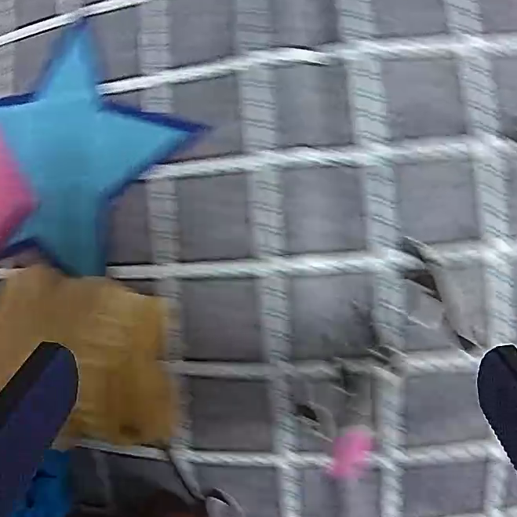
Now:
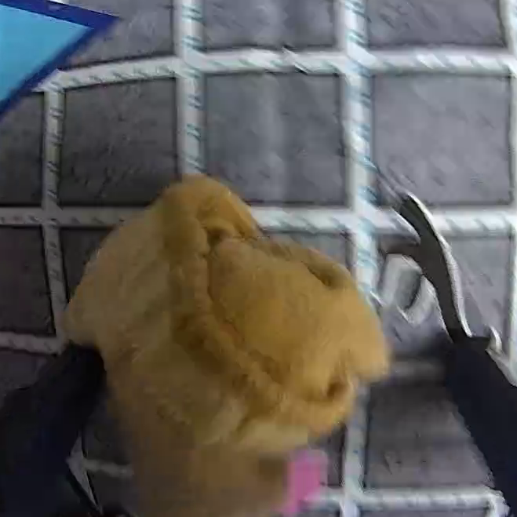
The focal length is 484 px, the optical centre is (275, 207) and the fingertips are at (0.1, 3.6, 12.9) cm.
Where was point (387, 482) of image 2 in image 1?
[416, 443]
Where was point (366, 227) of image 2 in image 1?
[388, 265]
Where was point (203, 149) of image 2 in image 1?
[271, 218]
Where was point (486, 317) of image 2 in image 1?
[473, 319]
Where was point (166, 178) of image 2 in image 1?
[246, 240]
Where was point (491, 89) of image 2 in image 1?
[469, 165]
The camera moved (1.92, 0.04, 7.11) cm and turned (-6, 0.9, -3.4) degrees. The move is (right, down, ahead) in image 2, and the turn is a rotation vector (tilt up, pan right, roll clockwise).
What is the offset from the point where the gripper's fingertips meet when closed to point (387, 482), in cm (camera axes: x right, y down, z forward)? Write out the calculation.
Match in image 1: (416, 443)
Lens distortion: significant, but it mostly cancels in the depth
Corrected for the turn = (416, 443) rotated by (6, -0.9, 3.4) degrees = (390, 390)
Shift in y = 390 - 482 = -92 px
Pixels from centre = 390 - 207 = 183 px
Depth = (focal length × move down - pixels from centre × move ahead) / shift = (484 × 0.04 - 183 × 7.11) / (-92) = (19.36 - 1301.13) / (-92) = -1281.77 / (-92) = 13.9 cm
Right of the camera ≈ 3.7 cm
Down from the camera ≈ 9.1 cm
From the fingertips = (right, down, depth) - fingertips = (3.7, 9.1, 13.9) - (0.1, 3.6, 12.9) = (3.6, 5.5, 1.0) cm
Between the fingers? no
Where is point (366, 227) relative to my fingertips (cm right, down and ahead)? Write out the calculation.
Match in image 1: (388, 265)
Lens distortion: too large to triangulate
Depth ≈ 14.5 cm
Right of the camera = (x - centre x) × depth / focal length = (366 - 275) × 14.5 / 484 = 2.7 cm
Down from the camera = (y - centre y) × depth / focal length = (227 - 207) × 14.5 / 484 = 0.6 cm
From the fingertips = (right, down, depth) - fingertips = (2.7, 0.6, 14.5) - (0.1, 3.6, 12.9) = (2.6, -3.0, 1.6) cm
Between the fingers? no
